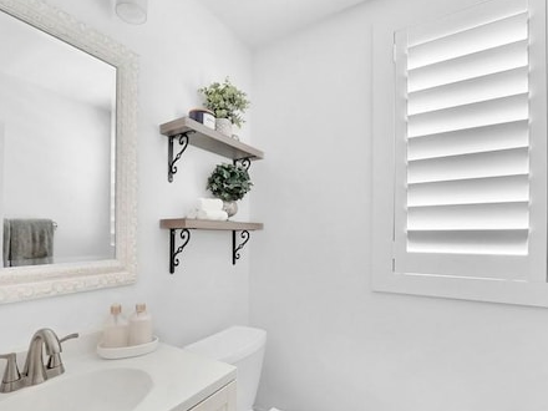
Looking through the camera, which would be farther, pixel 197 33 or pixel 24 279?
pixel 197 33

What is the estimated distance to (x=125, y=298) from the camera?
41.4 inches

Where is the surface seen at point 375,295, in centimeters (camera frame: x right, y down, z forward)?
(44, 40, 144)

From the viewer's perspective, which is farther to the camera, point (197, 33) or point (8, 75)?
point (197, 33)

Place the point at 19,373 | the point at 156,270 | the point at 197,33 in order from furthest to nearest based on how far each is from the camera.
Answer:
the point at 197,33, the point at 156,270, the point at 19,373

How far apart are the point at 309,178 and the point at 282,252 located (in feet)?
1.31

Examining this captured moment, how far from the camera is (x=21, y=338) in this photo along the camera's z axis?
2.50 ft

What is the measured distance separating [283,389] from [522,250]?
1.20 m

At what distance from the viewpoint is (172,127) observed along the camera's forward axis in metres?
1.20

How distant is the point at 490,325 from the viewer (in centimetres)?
125

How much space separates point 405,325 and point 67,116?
148cm

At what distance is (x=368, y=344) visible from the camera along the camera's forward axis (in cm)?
144

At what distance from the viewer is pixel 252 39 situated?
179 centimetres

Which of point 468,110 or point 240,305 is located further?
point 240,305

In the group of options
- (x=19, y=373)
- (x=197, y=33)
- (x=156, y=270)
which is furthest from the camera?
(x=197, y=33)

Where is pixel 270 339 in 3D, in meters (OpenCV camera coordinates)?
(-0.02, 0.72, 1.66)

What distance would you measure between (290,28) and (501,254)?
1.39 metres

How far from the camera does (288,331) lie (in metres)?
1.62

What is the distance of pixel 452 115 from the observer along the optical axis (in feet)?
4.45

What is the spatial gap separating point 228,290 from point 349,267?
597 millimetres

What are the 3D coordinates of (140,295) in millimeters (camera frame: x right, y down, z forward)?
(-498, 336, 1107)

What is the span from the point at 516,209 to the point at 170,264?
4.21 feet

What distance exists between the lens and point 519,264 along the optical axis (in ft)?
3.98
